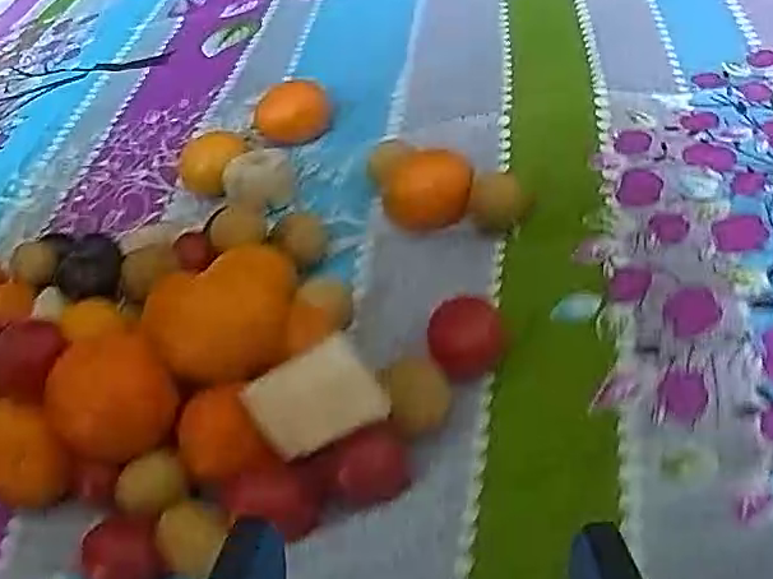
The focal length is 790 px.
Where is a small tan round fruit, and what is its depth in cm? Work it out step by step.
Position in the image: (416, 385)
Endpoints: (400, 360), (434, 429)
Size in pixels = sqrt((434 - 400)^2 + (429 - 360)^2) = 77 px
Actual size ≈ 2.5 cm
Depth = focal length * actual size / size in pixels = 790 * 2.5 / 77 = 25.6 cm
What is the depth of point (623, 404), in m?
0.24
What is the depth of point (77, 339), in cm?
25.4
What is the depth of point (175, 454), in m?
0.25
